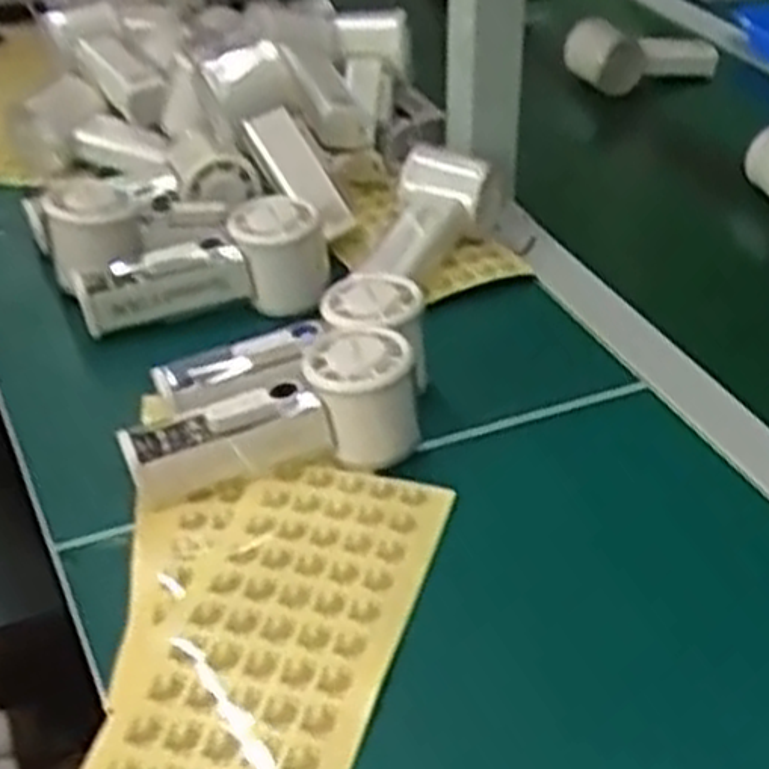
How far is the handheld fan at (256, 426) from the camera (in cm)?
58.6
